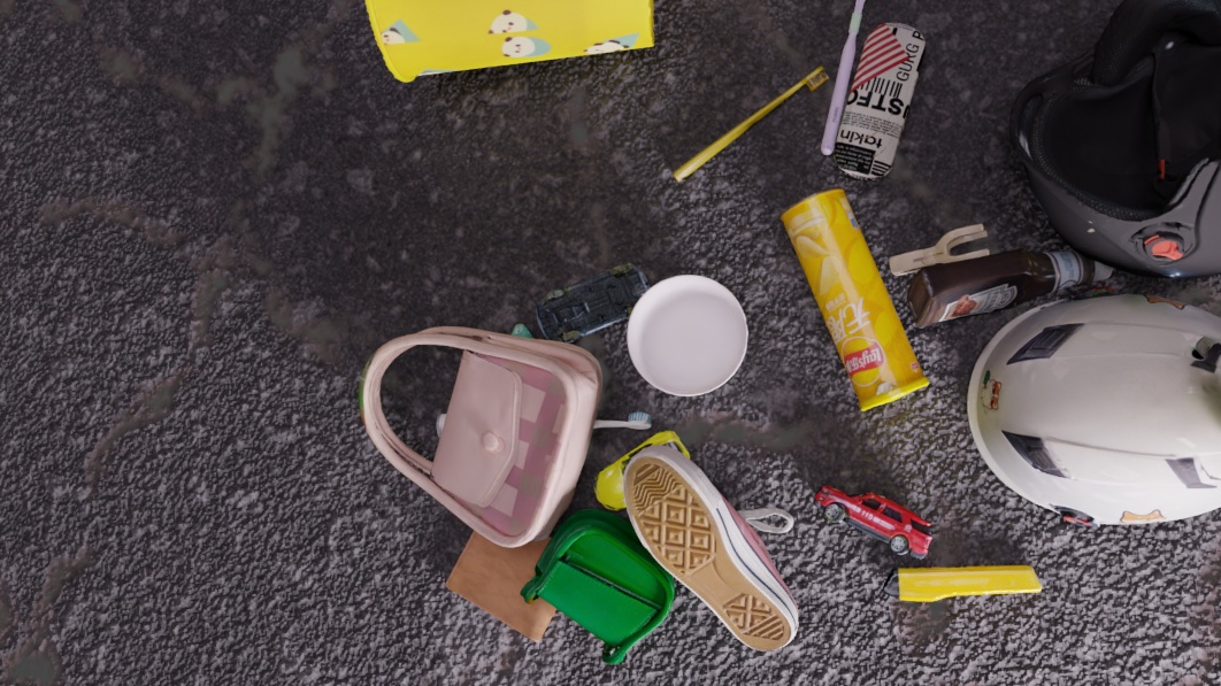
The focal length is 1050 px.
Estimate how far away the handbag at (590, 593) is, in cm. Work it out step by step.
Opposite edges: (550, 537), (662, 622)
Actual span ≈ 13.7 cm
Apparent span = √((662 − 550)² + (622 − 537)²) = 141 px
Distance from the camera = focal length × actual span / apparent span = 1050 × 13.7 / 141 = 102.0 cm
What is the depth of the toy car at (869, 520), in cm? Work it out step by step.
Opposite edges: (818, 490), (930, 545)
Actual span ≈ 12.1 cm
Apparent span = √((930 − 818)² + (545 − 490)²) = 125 px
Distance from the camera = focal length × actual span / apparent span = 1050 × 12.1 / 125 = 101.6 cm
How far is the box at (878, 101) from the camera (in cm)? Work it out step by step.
Opposite edges: (902, 23), (856, 178)
Actual span ≈ 16.2 cm
Apparent span = √((902 − 856)² + (178 − 23)²) = 162 px
Distance from the camera = focal length × actual span / apparent span = 1050 × 16.2 / 162 = 105.0 cm
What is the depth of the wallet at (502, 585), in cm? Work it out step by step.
Opposite edges: (458, 558), (556, 611)
Actual span ≈ 11.3 cm
Apparent span = √((556 − 458)² + (611 − 558)²) = 111 px
Distance from the camera = focal length × actual span / apparent span = 1050 × 11.3 / 111 = 106.9 cm
